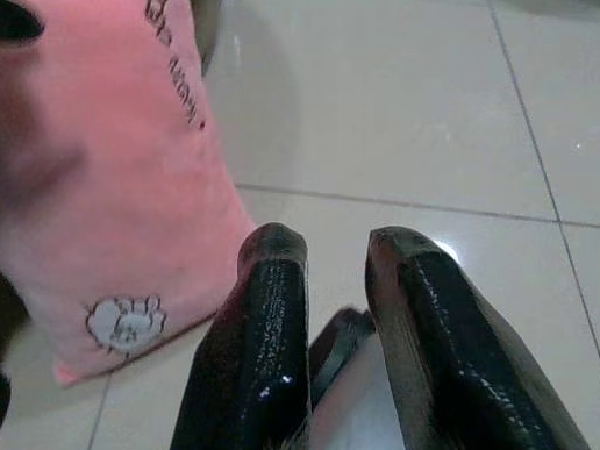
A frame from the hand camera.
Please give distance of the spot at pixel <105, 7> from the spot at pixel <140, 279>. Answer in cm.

23.3 centimetres

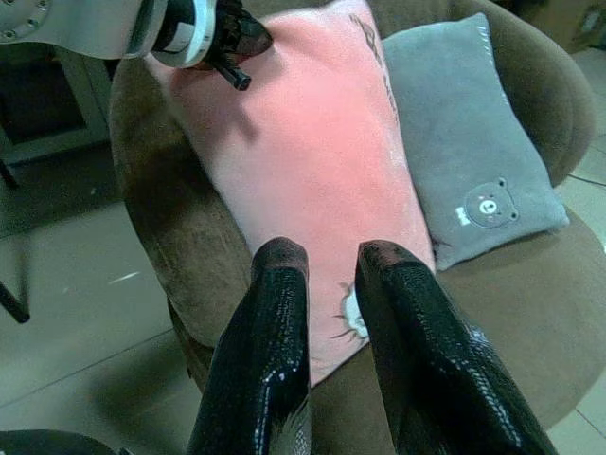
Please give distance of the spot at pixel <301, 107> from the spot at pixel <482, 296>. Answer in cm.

38.1 centimetres

